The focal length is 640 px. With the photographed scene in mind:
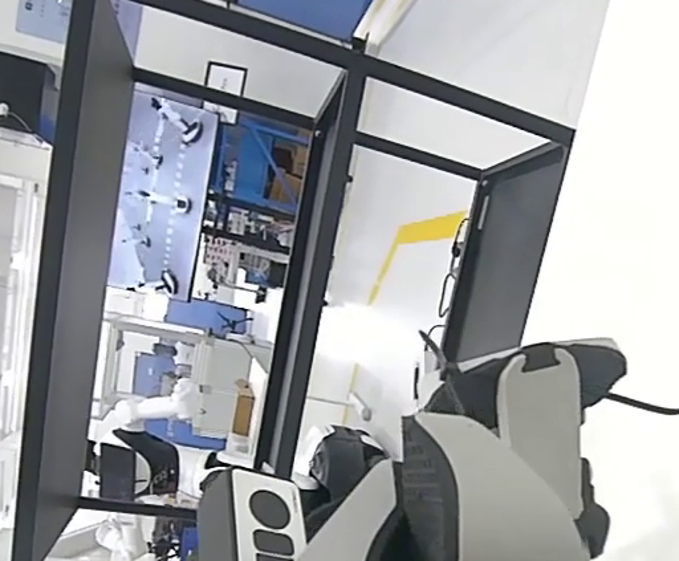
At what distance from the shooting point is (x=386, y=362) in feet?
10.217

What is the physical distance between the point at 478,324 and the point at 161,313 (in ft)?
12.052

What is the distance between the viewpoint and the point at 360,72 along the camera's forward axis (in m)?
0.954

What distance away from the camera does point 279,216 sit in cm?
431.7

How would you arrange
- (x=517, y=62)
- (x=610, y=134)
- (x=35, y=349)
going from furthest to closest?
(x=517, y=62), (x=35, y=349), (x=610, y=134)

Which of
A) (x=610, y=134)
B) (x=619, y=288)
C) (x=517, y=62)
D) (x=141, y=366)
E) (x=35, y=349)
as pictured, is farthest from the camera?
(x=141, y=366)

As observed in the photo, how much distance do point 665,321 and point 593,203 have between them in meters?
0.148

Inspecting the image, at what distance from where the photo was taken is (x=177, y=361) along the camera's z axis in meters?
4.367

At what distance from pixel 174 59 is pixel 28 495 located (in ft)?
12.545

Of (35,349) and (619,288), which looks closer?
(619,288)

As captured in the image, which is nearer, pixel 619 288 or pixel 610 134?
pixel 619 288

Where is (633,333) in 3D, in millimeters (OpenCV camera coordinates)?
(196, 36, 415)

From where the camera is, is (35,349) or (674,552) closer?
(674,552)

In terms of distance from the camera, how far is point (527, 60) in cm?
235.0

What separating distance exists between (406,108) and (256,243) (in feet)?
4.517

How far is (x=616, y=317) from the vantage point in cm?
43.8

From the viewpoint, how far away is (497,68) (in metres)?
2.607

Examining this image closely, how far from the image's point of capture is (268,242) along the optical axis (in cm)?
434.8

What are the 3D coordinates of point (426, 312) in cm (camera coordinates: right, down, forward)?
(35.1, 15.4, 272.4)

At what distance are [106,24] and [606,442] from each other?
0.850m

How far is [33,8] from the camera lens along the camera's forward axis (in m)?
4.434

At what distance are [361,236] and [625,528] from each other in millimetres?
3704

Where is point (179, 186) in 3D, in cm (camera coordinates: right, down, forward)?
(-102.0, -54.8, 444.2)
